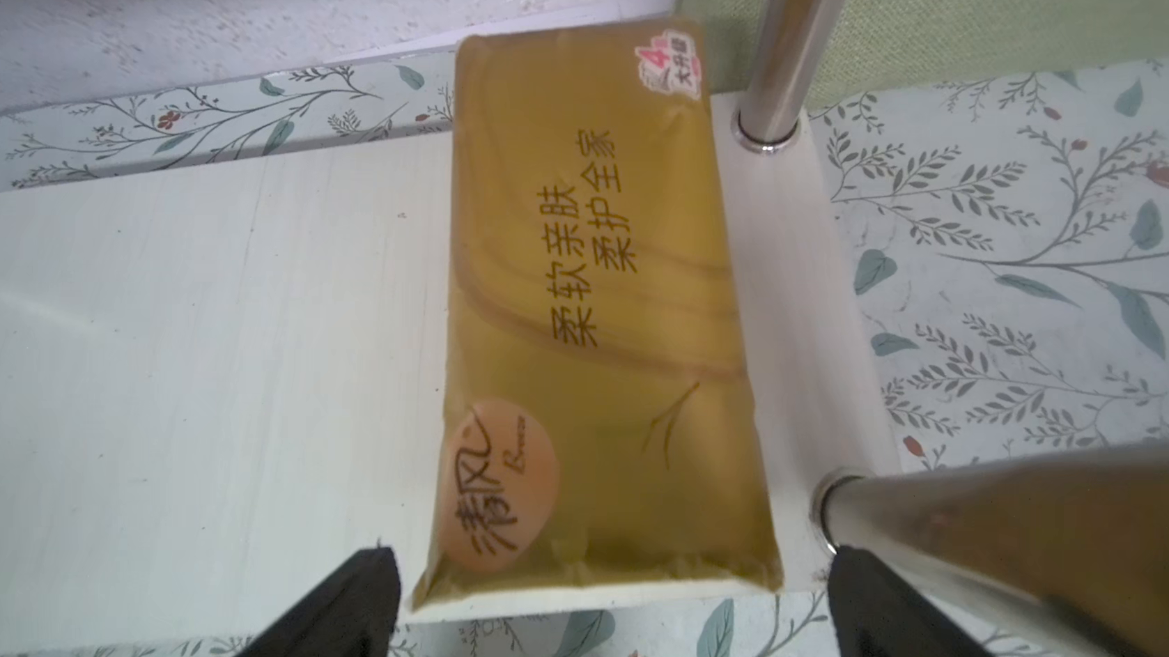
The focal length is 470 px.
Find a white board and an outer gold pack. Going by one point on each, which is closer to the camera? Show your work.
White board: at (197, 322), depth ≈ 21.0 cm
Outer gold pack: at (601, 479), depth ≈ 9.8 cm
Comparison: 9.8 < 21.0
Answer: outer gold pack
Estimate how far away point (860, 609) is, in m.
0.086
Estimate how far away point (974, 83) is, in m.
0.295
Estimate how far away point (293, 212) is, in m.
0.225
